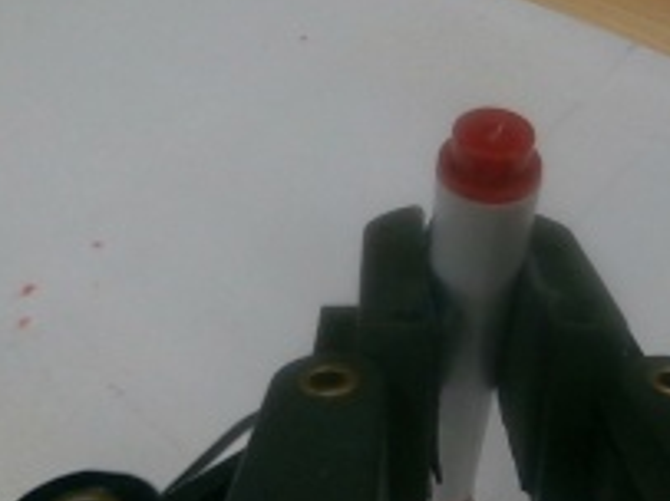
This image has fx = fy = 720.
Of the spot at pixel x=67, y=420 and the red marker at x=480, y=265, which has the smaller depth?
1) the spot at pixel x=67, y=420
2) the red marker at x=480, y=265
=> 2
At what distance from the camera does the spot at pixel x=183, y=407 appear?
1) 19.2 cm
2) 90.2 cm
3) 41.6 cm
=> 1
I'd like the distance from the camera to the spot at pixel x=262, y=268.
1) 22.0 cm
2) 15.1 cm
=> 1
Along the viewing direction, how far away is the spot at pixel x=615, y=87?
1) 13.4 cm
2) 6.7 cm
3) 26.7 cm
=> 3
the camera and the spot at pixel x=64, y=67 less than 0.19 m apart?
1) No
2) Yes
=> 1
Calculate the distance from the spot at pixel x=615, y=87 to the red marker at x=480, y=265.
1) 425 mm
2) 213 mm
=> 2
